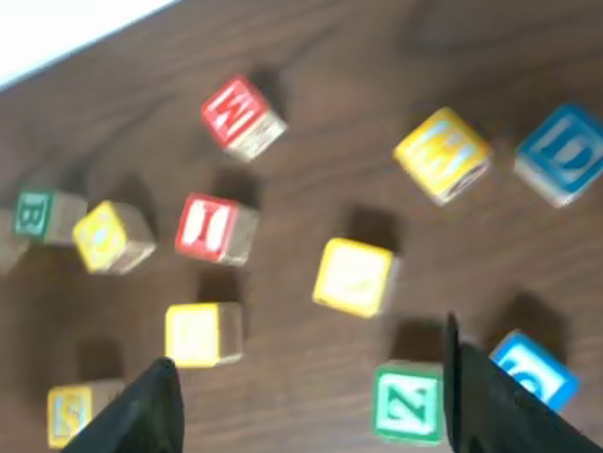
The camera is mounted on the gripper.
[request] If the yellow cube at <442, 154> and the yellow block at <192, 321> were both pushed leftward across the camera's view, which of the yellow cube at <442, 154> or the yellow block at <192, 321> would be in the lead?
A) the yellow cube B) the yellow block
[reply] B) the yellow block
[request] Is it wrong to say that the yellow cube at <442, 154> sits right of the red-framed cube at <219, 221> from the camera's point of view?
A) yes B) no
[reply] B) no
[request] Would it be wrong to say the yellow block at <192, 321> is in the left half of the picture?
A) no B) yes
[reply] A) no
